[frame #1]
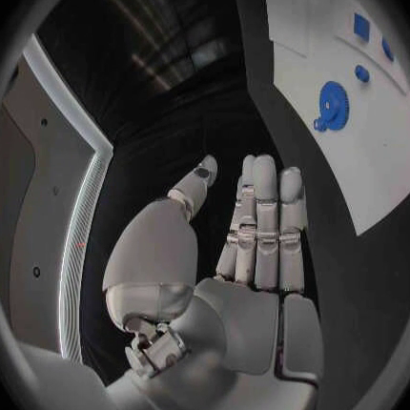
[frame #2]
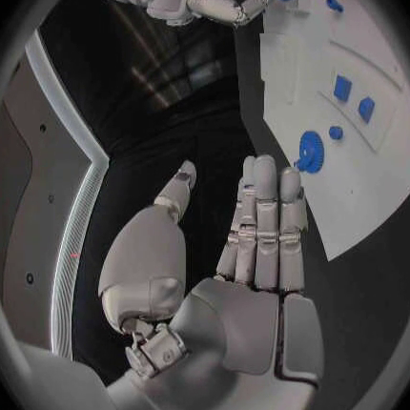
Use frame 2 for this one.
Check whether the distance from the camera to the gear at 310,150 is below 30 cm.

yes

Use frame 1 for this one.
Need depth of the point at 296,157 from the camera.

27.0 cm

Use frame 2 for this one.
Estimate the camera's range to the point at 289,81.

17.1 cm

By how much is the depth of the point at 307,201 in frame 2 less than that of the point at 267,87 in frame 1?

9.5 cm

